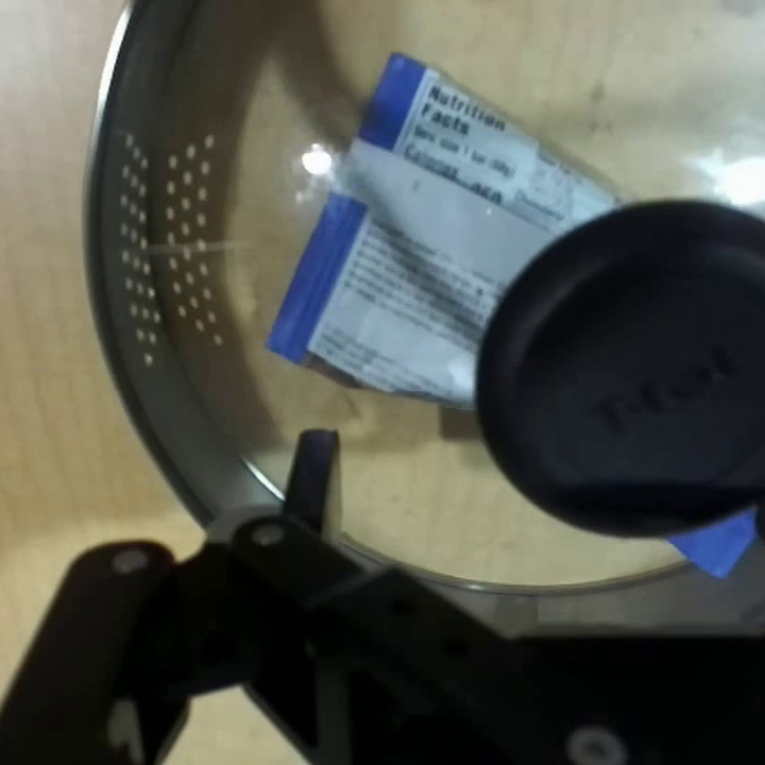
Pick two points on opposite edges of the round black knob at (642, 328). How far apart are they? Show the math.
Actual size ≈ 5.5 cm
Endpoints: (598, 216), (718, 520)
Size in the image = √((718 - 598)² + (520 - 216)²) = 327 px
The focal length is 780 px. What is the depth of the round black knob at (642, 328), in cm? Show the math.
Depth = focal length × actual size / size in the image = 780 × 5.5 / 327 = 13.1 cm
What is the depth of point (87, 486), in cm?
21.4
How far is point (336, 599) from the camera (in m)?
0.09
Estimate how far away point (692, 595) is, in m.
0.22
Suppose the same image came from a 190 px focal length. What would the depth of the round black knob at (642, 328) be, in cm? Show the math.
Depth = focal length × actual size / size in the image = 190 × 5.5 / 327 = 3.2 cm
